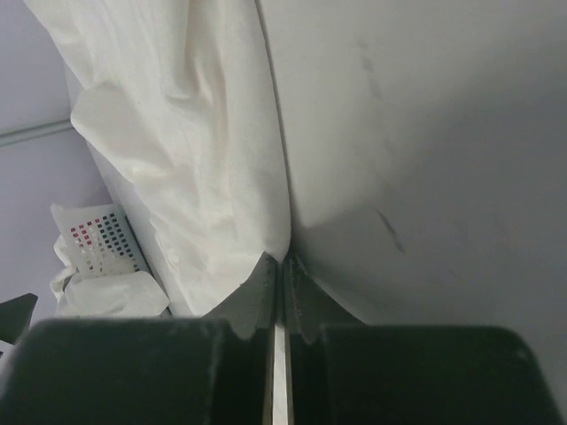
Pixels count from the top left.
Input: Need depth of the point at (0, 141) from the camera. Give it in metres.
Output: Roughly 0.73 metres.
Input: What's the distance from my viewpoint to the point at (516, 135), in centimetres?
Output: That's 6 centimetres.
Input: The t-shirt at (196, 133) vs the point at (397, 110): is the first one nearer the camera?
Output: No.
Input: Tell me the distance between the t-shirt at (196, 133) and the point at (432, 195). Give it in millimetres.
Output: roughly 110 millimetres
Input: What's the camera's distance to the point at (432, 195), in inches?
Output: The depth is 3 inches.
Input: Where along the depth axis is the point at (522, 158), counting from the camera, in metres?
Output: The depth is 0.06 metres.
